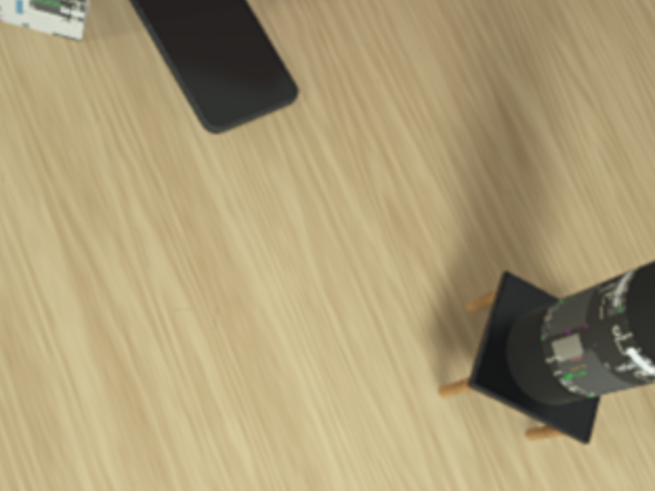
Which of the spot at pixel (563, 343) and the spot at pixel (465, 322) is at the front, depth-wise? the spot at pixel (563, 343)
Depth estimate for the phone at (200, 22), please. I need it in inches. about 22.4 in
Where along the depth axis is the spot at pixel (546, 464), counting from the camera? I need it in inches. about 22.2 in
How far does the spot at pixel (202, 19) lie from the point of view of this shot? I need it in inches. about 22.4 in
